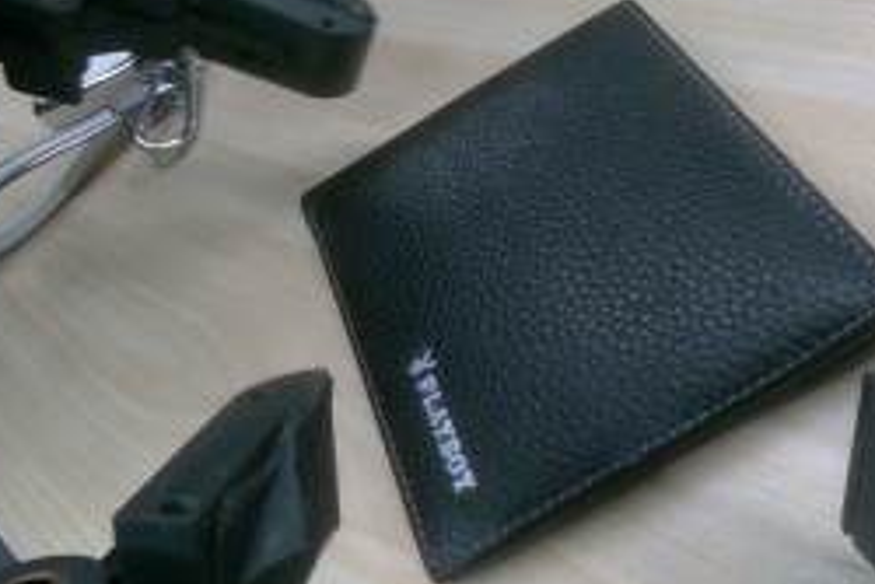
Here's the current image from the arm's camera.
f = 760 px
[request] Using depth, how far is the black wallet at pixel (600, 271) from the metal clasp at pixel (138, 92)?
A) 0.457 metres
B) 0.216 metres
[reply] B) 0.216 metres
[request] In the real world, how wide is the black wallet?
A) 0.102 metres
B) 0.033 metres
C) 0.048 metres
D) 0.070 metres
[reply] A) 0.102 metres
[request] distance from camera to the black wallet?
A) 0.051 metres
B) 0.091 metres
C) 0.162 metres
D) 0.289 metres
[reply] C) 0.162 metres
